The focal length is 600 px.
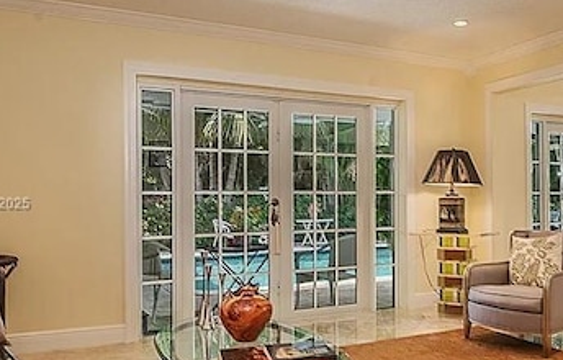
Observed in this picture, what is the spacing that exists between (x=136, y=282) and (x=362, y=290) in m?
2.12

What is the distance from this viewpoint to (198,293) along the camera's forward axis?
5.00m

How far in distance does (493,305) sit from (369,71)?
2470 mm

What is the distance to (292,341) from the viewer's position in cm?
268

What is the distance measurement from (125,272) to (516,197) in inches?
152

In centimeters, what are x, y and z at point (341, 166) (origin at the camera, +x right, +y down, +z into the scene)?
(57, -13, 558)

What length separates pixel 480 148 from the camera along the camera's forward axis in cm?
581

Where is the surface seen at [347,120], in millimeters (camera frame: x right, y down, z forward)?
(633, -559, 5622)

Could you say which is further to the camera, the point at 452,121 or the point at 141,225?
the point at 452,121

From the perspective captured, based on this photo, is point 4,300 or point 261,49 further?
point 261,49

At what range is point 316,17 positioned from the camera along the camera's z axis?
4680 millimetres

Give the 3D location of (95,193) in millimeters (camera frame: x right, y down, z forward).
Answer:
(-1365, 109, 4604)

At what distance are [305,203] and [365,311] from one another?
3.95ft

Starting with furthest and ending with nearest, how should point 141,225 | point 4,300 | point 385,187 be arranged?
1. point 385,187
2. point 141,225
3. point 4,300

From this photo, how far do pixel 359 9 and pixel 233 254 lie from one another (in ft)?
7.30

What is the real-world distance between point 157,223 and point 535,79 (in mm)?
3501

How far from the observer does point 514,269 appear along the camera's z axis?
4.43 meters

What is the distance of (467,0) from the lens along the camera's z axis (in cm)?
421

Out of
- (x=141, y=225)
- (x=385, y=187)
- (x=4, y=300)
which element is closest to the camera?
(x=4, y=300)

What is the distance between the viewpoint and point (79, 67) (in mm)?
4590

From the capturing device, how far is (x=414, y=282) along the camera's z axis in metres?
5.70

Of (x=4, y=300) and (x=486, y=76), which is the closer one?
(x=4, y=300)

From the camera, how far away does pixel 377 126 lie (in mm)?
5770
